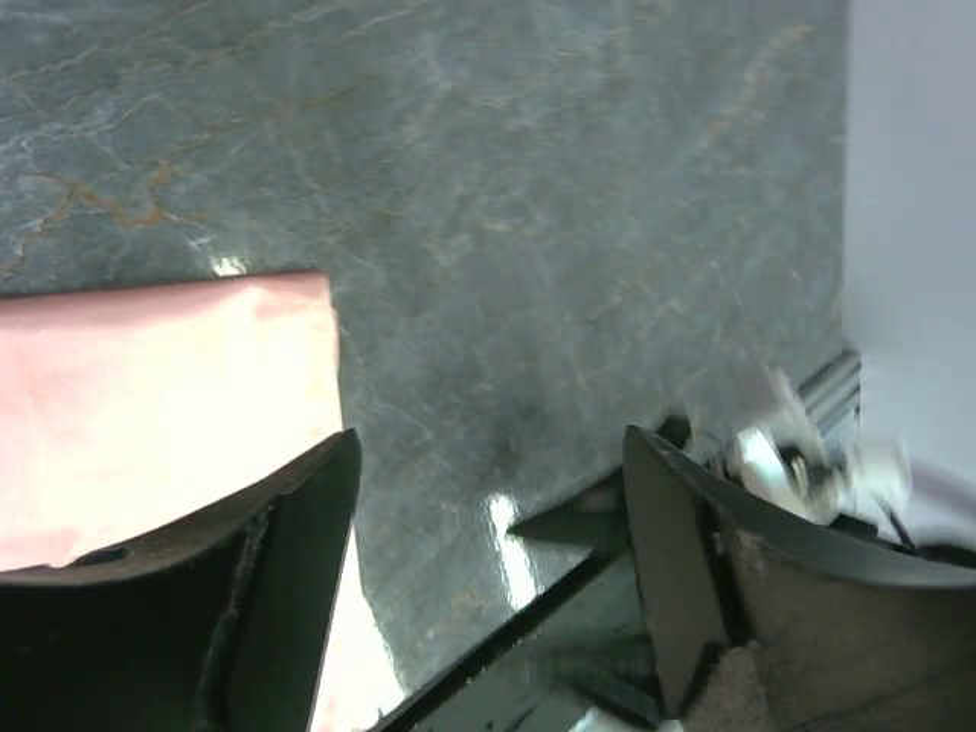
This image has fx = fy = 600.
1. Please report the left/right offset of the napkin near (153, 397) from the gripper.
For the napkin near (153, 397): 13.8 centimeters to the left.
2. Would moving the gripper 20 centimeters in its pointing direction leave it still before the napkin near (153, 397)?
no
